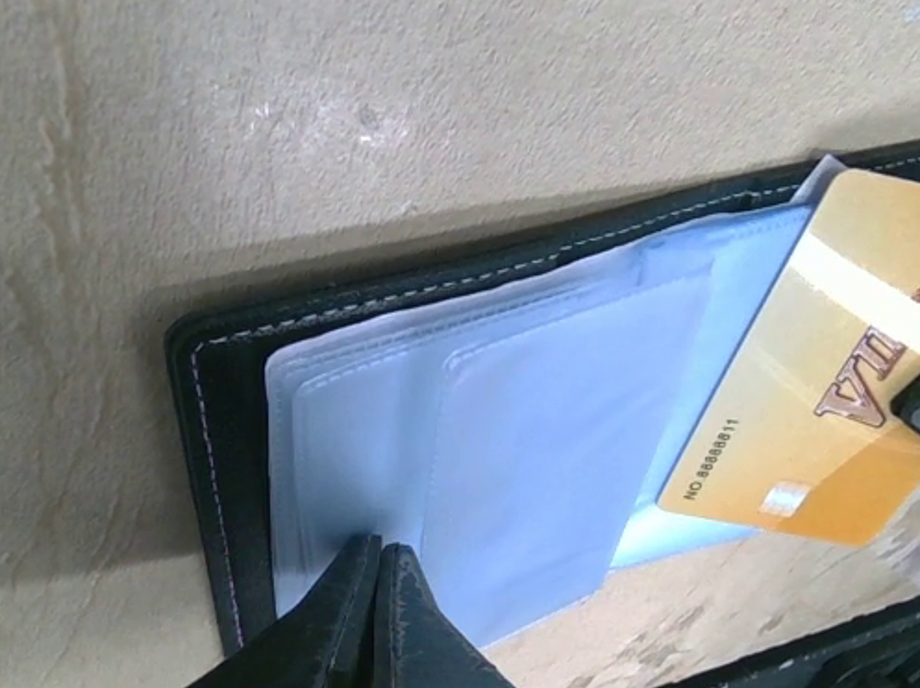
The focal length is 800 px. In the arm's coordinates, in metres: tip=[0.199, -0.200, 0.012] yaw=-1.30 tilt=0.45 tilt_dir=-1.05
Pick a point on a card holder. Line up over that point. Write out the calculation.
Card holder: pixel (221, 343)
Going straight down, the gripper lands at: (360, 521)
Error right in the image ≈ -0.021 m
Error up in the image ≈ 0.055 m
Image right, in the arm's axes = (cos(yaw), sin(yaw)) = (cos(-1.30), sin(-1.30)) = (0.267, -0.964)
Image up, in the arm's axes = (-sin(yaw), cos(yaw)) = (0.964, 0.267)
Move = error right × image right + error up × image up = -0.021 × (0.267, -0.964) + 0.055 × (0.964, 0.267) = (0.047, 0.035) m
Target = tip + move = (0.199, -0.200) + (0.047, 0.035) = (0.246, -0.165) m
Distance to move = √(0.047² + 0.035²) = 0.059 m
Lined up before the move (within 0.02 m)? 0.059 ≥ 0.02, so no
